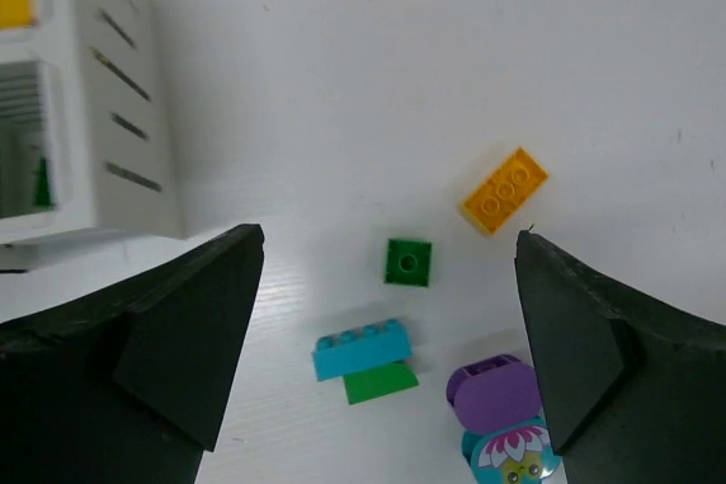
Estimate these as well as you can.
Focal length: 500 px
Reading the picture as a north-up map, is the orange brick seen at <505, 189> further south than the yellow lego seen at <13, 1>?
yes
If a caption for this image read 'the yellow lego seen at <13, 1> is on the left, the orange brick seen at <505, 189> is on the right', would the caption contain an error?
no
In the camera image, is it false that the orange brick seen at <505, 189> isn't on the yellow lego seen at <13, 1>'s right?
yes
